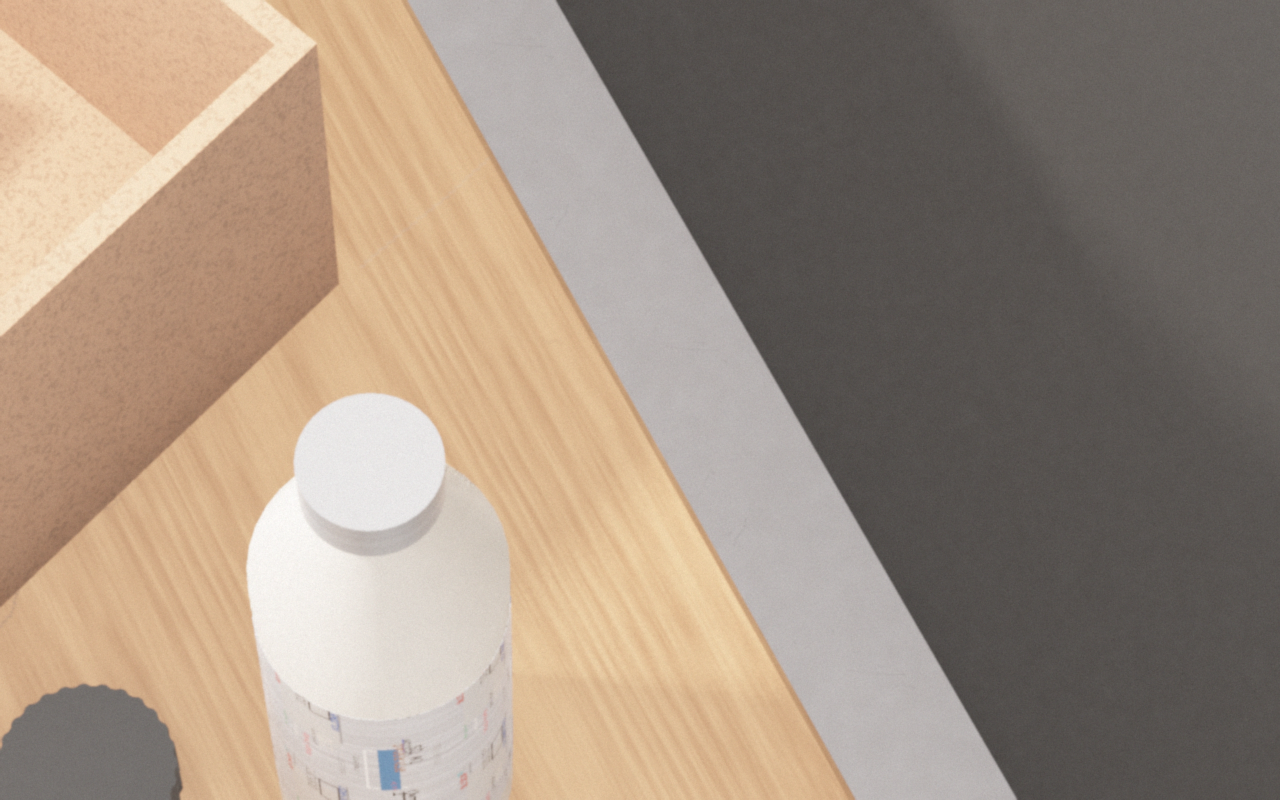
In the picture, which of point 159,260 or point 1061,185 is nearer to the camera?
point 159,260

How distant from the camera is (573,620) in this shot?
103.5cm

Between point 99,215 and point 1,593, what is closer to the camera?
point 99,215

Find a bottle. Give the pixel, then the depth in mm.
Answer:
(383,615), 880 mm

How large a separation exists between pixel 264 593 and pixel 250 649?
0.448 ft

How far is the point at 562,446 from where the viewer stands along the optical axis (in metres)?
1.055

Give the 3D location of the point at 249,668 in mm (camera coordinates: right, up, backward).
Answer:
(-93, -64, -1028)

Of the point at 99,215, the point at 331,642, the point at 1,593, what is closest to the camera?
the point at 331,642

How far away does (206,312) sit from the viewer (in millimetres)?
1015

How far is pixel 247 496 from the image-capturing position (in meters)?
1.047

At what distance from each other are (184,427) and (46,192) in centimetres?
7.4

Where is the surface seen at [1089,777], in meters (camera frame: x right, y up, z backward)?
(0.166, -0.139, -1.589)

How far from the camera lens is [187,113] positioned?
1040mm

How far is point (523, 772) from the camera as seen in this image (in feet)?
3.342

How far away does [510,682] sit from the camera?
957mm

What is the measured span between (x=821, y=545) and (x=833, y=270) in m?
0.161

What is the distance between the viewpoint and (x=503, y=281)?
1.074 meters

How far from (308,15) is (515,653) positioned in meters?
0.184
